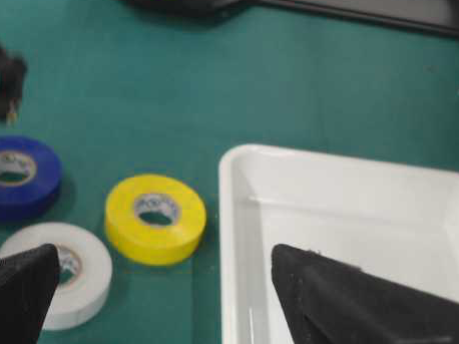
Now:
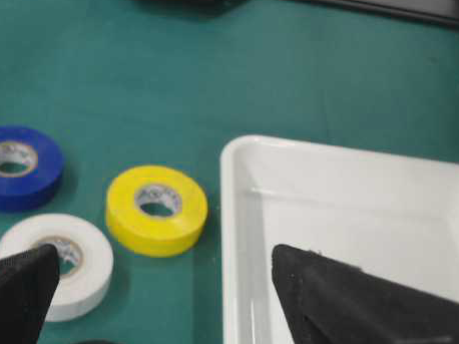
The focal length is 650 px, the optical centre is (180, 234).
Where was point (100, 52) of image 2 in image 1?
[99, 62]
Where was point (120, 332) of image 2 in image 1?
[119, 340]
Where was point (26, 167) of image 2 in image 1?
[25, 177]
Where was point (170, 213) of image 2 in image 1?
[169, 221]
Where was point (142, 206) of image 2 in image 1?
[142, 214]
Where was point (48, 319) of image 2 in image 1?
[48, 326]
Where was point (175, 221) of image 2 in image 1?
[174, 229]
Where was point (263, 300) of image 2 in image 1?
[262, 308]
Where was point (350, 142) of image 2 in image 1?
[348, 151]
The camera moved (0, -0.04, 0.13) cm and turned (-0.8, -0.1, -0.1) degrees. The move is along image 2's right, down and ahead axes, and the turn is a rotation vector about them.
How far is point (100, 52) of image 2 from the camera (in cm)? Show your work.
In image 1: (99, 62)
Lens distortion: small
Corrected for the turn = (99, 62) rotated by (0.8, 0.1, 0.1) degrees = (100, 52)
Disparity in x = 100 − 100 = 0 px, too small to triangulate
Depth ≈ 60.0 cm
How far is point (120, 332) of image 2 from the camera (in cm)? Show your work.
In image 1: (119, 340)
Lens distortion: small
Corrected for the turn = (119, 340) rotated by (0.8, 0.1, 0.1) degrees = (120, 331)
Disparity in y = 331 − 332 = -1 px, too small to triangulate
Depth ≈ 40.9 cm
